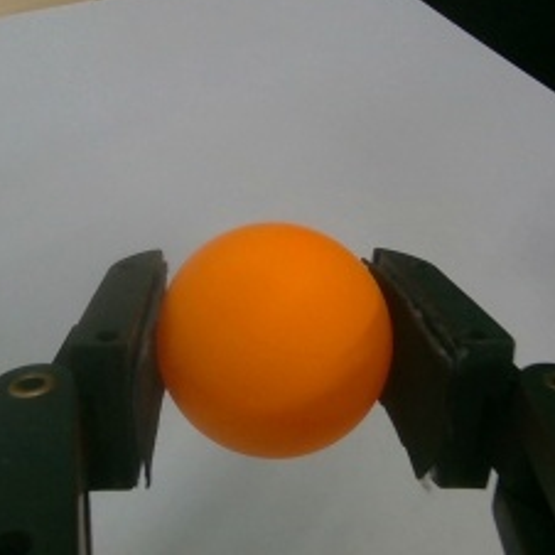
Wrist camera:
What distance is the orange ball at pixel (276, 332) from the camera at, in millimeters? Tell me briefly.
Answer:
The range from the camera to the orange ball at pixel (276, 332) is 67 millimeters.
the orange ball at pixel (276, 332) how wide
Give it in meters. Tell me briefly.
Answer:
To grasp the orange ball at pixel (276, 332), the gripper must open about 0.034 meters.
